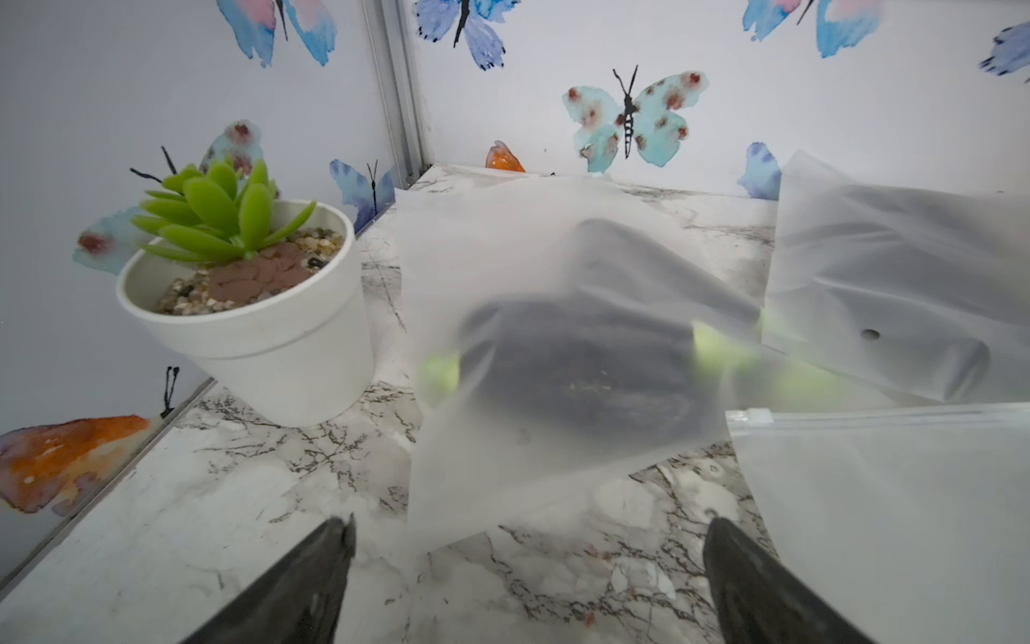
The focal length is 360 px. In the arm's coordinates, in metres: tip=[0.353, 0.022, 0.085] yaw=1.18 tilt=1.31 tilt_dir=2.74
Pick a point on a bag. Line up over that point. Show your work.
Bag: pixel (899, 287)
Where the gripper would land: (515, 611)
Gap right in the image: about 0.236 m
Gap up in the image: about 0.144 m
Image right, in the arm's axes = (cos(yaw), sin(yaw)) = (cos(1.18), sin(1.18)) = (0.381, 0.925)
Image up, in the arm's axes = (-sin(yaw), cos(yaw)) = (-0.925, 0.381)
Move = gap right * image right + gap up * image up = 0.236 * (0.381, 0.925) + 0.144 * (-0.925, 0.381) = (-0.043, 0.273) m
New position = tip + move = (0.353, 0.022) + (-0.043, 0.273) = (0.310, 0.295) m
Distance to move = sqrt((-0.043)^2 + 0.273^2) = 0.276 m
Lined up before moving (within 0.02 m)? 0.276 >= 0.02, so no
